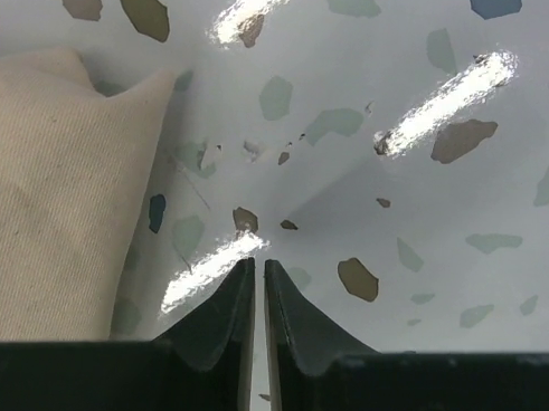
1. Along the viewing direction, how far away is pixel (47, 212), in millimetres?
113
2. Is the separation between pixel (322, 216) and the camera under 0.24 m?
yes
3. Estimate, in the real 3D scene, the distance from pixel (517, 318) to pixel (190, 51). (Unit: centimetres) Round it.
15
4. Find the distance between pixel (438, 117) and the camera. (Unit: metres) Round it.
0.14
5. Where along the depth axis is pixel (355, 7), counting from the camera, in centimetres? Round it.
13
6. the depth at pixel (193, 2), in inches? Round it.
5
